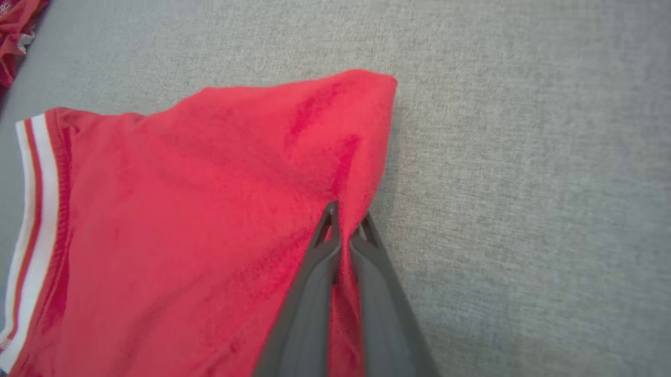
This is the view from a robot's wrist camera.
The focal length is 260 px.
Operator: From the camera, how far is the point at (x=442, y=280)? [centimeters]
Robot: 10.4 cm
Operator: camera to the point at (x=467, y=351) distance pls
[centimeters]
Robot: 9.8 cm
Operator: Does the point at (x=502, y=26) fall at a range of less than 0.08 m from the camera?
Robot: no
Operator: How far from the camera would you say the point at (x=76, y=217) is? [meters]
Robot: 0.151 m
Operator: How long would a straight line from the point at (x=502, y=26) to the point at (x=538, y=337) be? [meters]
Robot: 0.135 m
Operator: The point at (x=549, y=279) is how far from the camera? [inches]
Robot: 3.7 in
